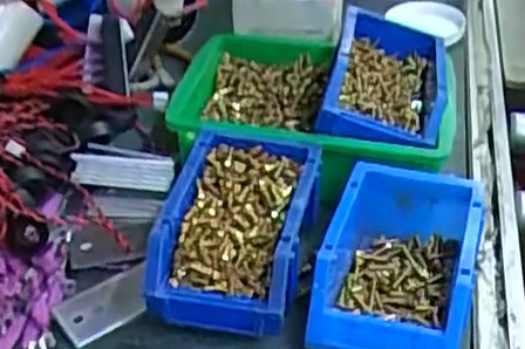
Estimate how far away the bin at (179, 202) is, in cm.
60.0
